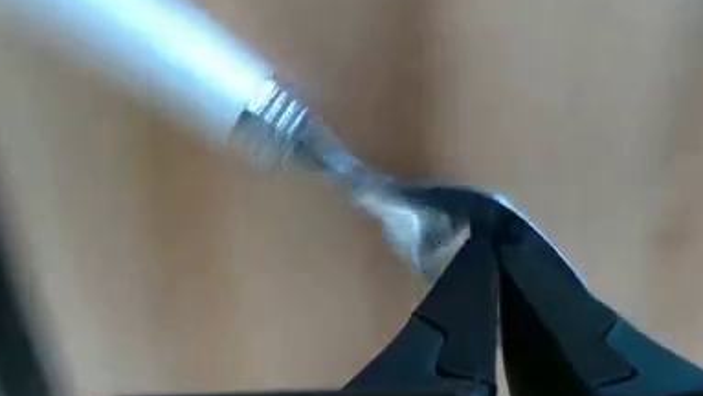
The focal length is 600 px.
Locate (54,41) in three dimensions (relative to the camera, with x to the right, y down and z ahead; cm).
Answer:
(-5.0, -2.7, 11.0)

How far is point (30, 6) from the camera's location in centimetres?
10.8

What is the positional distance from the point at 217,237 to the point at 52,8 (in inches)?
1.91

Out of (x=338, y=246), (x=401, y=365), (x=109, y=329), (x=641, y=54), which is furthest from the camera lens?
(x=109, y=329)

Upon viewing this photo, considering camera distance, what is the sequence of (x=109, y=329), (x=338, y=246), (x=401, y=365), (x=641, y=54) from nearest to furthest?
(x=401, y=365) → (x=641, y=54) → (x=338, y=246) → (x=109, y=329)

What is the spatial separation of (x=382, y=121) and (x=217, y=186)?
0.113 ft

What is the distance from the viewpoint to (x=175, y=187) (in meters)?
0.12

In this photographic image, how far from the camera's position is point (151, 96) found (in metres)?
0.11

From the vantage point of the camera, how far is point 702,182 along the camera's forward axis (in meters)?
0.09

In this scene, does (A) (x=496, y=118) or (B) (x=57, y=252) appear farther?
(B) (x=57, y=252)

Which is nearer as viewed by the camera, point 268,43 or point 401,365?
point 401,365

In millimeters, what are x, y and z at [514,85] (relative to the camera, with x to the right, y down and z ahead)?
(27, -18, 94)

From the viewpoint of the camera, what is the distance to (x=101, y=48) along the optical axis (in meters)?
0.11

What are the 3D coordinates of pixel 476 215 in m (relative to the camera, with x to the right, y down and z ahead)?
(0.022, 0.003, 0.102)

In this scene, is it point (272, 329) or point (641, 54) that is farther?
point (272, 329)

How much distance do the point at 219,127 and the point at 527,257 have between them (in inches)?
2.27

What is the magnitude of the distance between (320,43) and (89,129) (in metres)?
0.05

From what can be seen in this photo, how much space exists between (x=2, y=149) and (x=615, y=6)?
11.4 centimetres

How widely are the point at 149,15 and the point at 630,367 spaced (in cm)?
9.0

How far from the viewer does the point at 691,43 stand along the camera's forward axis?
0.272 feet

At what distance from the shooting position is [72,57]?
11.1cm

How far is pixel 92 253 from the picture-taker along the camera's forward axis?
0.431 ft

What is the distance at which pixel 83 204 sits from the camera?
0.414ft
